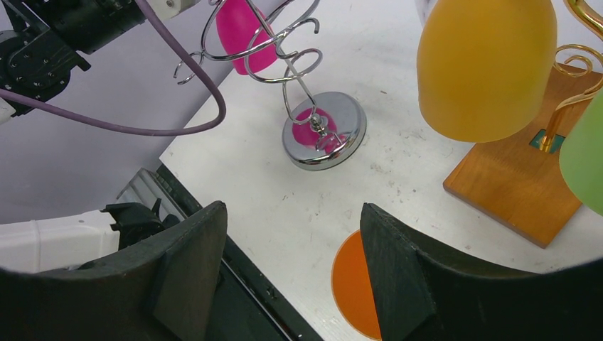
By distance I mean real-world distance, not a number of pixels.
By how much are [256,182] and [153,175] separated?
1.032 ft

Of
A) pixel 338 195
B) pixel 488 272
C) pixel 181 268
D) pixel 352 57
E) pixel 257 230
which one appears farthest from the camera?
pixel 352 57

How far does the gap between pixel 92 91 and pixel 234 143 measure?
0.287 m

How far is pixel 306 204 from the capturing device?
0.480 m

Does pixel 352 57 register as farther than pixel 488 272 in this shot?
Yes

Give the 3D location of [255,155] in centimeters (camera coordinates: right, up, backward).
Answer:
(-8.2, 2.7, -57.9)

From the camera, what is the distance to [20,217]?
23.58 inches

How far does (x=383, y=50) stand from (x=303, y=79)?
15.8 centimetres

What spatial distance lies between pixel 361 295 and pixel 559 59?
420 mm

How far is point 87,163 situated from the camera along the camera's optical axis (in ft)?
2.087

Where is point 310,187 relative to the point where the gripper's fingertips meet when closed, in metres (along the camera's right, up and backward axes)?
(0.021, -0.010, -0.340)

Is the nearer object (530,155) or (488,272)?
(488,272)

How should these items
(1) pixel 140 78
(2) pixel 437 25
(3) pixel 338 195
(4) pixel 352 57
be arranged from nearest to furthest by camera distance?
(2) pixel 437 25
(3) pixel 338 195
(4) pixel 352 57
(1) pixel 140 78

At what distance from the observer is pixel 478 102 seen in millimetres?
191

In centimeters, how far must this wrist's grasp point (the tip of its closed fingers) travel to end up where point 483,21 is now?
13.7

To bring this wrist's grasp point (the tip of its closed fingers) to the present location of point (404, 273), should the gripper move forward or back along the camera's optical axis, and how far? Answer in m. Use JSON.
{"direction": "back", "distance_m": 0.061}

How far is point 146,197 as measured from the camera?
0.672m

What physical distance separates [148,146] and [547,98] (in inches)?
28.83

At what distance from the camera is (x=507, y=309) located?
0.050 metres

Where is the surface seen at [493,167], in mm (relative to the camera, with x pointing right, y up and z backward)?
(228, 3, -360)

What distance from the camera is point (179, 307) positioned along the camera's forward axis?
0.089 metres

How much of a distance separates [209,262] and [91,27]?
314 mm

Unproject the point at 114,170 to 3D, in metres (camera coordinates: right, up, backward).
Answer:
(-0.410, -0.001, -0.680)

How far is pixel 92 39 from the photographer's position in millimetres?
314

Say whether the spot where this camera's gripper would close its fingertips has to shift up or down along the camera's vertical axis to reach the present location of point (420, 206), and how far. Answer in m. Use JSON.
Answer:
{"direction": "down", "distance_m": 0.029}

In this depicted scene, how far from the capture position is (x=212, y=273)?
12.4cm
